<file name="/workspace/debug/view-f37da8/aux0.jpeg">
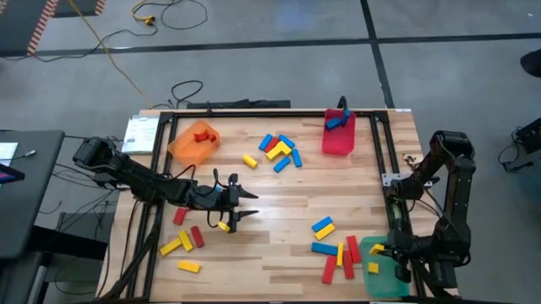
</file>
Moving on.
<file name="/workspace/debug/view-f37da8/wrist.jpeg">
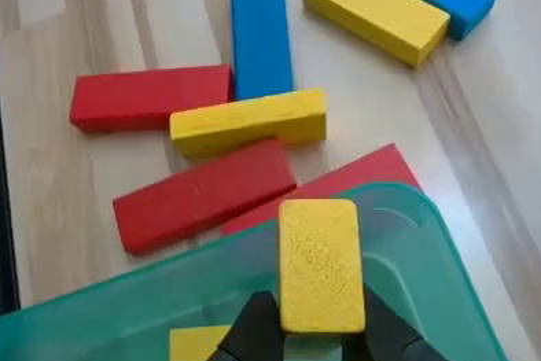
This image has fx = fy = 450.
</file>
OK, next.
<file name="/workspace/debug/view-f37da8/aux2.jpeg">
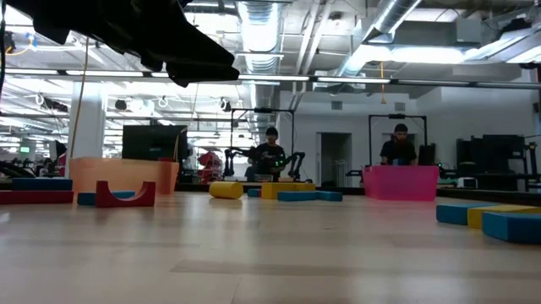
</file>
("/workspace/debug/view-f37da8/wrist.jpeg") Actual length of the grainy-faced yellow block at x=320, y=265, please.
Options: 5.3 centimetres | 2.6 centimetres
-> 2.6 centimetres
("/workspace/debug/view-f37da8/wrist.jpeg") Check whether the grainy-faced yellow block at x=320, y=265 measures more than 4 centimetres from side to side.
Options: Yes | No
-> No
